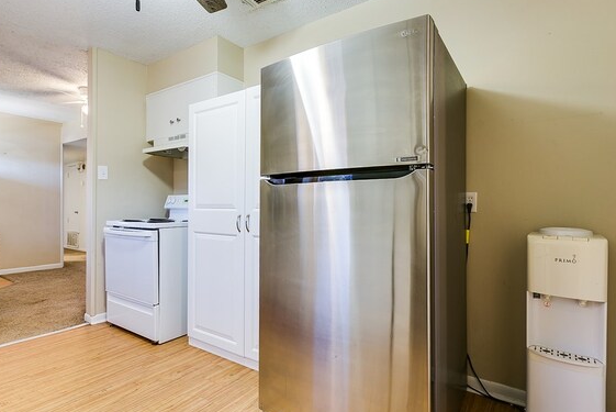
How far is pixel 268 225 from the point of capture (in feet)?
5.21

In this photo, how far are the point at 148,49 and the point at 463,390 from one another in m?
3.61

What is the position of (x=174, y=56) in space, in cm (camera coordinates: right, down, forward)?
(-129, -145, 315)

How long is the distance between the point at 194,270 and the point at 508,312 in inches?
80.5

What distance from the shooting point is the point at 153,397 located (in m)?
1.83

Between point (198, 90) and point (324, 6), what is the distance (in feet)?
4.31

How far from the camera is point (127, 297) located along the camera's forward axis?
2.70m

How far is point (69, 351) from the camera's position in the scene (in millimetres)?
2416

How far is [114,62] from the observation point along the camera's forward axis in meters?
3.12

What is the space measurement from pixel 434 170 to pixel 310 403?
3.70 ft

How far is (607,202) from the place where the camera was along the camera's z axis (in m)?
1.51

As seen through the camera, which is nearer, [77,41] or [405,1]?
[405,1]

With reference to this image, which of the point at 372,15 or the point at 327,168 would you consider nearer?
the point at 327,168

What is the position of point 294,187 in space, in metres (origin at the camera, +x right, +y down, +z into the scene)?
(-0.06, -0.08, 1.46)

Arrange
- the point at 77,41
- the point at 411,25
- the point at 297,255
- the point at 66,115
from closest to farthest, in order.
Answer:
the point at 411,25 → the point at 297,255 → the point at 77,41 → the point at 66,115

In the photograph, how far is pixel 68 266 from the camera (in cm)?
574

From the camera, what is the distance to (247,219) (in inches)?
82.0

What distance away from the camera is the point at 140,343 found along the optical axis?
2.55m

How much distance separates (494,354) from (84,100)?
5470 mm

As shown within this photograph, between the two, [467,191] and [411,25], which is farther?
[467,191]

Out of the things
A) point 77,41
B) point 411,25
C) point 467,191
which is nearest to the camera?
point 411,25

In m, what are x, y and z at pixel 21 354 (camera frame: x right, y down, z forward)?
(-2.03, 1.05, 2.36)

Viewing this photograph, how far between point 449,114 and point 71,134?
6.26 m
